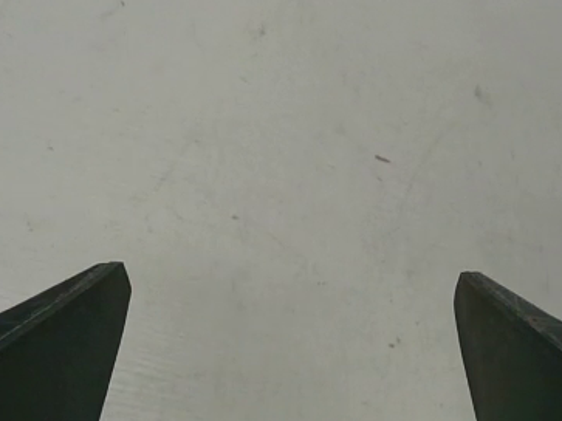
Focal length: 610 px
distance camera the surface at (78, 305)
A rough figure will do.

12cm

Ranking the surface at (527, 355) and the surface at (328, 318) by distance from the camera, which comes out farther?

the surface at (328, 318)

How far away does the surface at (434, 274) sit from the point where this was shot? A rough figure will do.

41cm

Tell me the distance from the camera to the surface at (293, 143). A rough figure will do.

40cm

